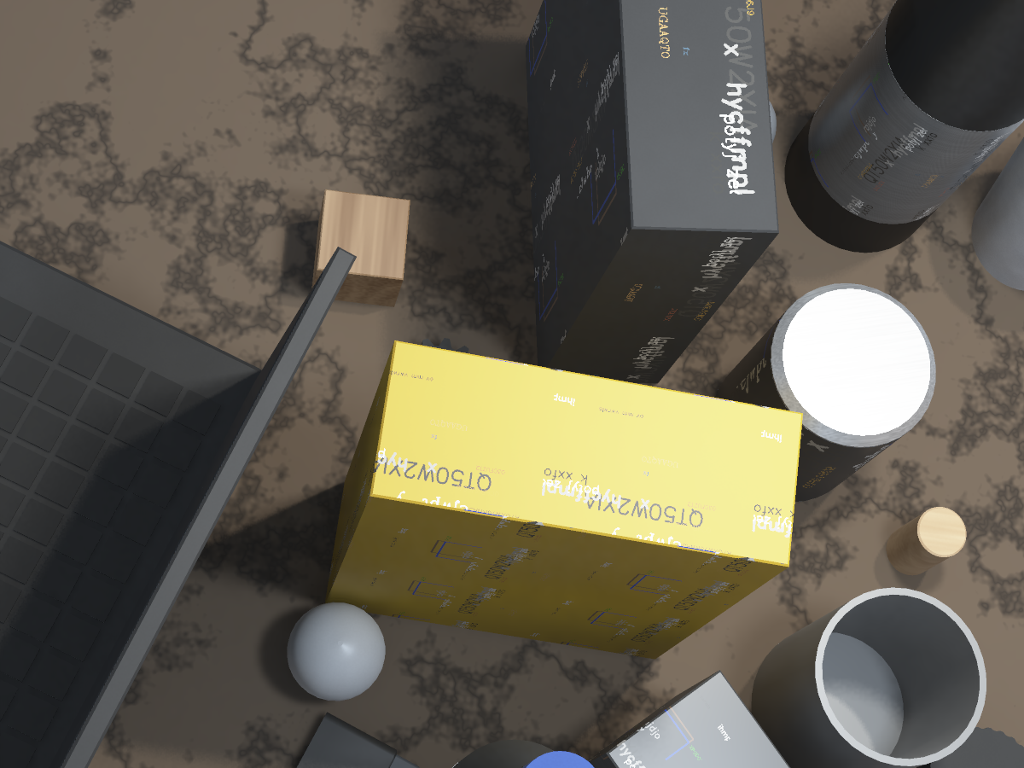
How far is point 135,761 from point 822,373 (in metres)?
0.34

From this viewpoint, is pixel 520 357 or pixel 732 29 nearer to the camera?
pixel 732 29

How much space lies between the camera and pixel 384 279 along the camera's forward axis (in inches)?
36.64

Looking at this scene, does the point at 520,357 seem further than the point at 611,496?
Yes

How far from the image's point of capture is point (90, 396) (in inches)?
36.11

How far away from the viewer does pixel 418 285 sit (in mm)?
972

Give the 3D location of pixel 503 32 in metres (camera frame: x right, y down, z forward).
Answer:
(-0.004, -0.175, 1.018)

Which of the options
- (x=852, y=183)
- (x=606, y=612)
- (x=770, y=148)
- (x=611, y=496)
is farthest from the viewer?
(x=852, y=183)

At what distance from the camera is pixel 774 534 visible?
74.0 centimetres

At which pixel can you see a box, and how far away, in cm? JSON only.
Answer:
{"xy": [644, 176], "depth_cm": 78.2}

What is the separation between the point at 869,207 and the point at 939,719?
24.1 centimetres

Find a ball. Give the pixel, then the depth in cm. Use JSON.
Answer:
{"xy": [335, 651], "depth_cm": 87.3}

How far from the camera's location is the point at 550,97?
946mm

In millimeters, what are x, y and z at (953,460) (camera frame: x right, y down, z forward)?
(214, 37, 991)

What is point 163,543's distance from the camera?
905 millimetres

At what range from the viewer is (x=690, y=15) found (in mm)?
805

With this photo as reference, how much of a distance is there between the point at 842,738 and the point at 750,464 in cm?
16.0

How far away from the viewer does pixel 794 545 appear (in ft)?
3.17

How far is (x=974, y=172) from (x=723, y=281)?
0.848 ft
